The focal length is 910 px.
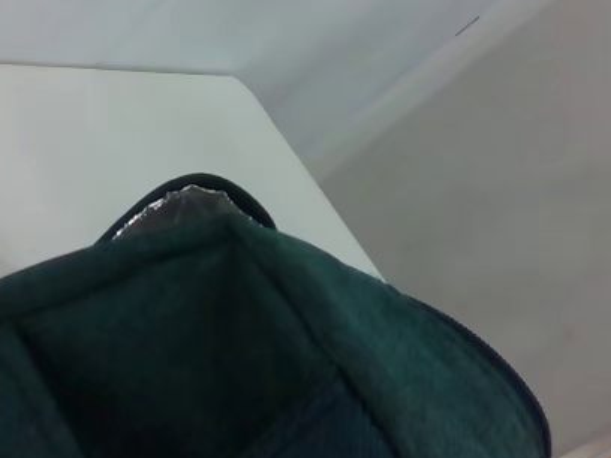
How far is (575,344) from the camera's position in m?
1.665

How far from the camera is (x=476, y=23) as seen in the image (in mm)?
1287

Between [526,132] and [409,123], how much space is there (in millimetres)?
197

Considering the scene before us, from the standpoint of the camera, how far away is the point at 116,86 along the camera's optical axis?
655 millimetres

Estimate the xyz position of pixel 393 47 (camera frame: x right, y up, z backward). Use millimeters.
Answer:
(105, 219, -1101)

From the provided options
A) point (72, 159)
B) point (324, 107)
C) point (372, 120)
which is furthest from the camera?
point (372, 120)

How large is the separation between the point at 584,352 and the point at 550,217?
0.254m

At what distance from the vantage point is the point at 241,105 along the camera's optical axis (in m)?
0.824

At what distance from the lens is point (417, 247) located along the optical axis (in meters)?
1.699

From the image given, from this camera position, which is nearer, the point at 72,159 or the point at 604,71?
the point at 72,159

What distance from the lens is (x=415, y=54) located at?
122.5 centimetres

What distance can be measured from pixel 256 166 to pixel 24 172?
291mm

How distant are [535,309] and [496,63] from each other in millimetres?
442

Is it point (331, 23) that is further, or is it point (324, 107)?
point (324, 107)

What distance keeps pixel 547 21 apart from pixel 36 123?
1159 millimetres

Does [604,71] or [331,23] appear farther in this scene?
[604,71]

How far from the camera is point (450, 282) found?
5.572ft

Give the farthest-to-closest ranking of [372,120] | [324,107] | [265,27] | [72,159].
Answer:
[372,120]
[324,107]
[265,27]
[72,159]

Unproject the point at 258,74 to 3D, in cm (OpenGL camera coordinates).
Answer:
(-4.6, 15.1, -88.1)

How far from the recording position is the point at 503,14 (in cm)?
135.0

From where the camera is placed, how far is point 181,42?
0.691 meters

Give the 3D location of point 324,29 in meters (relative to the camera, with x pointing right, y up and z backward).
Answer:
(0.018, 0.192, -0.873)

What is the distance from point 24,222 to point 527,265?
1.281 meters
